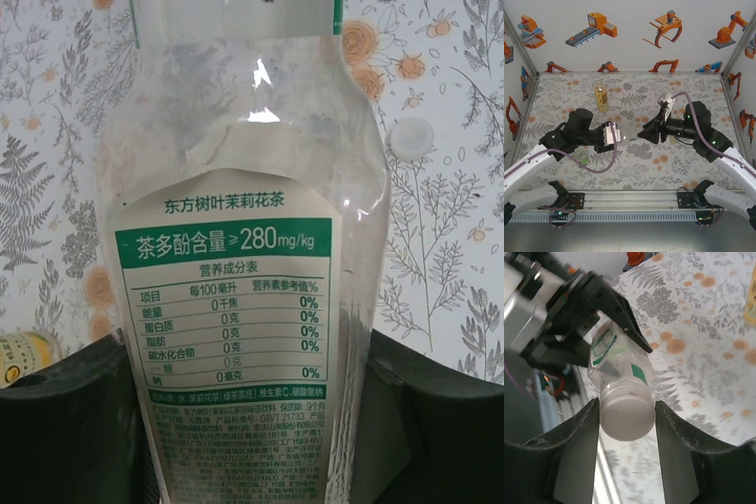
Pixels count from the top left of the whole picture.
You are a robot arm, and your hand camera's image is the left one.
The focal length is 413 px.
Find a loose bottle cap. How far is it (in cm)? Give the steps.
Location: (412, 138)
Endpoints: (387, 138), (433, 138)
Size in the image = 433 - 387 = 46 px
Actual size ≈ 3.5 cm
Distance from the camera = focal length · actual size / size in the image = 413 · 3.5 / 46 = 31.4 cm
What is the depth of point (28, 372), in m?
0.374
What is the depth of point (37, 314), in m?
0.434
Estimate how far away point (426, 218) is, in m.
0.319
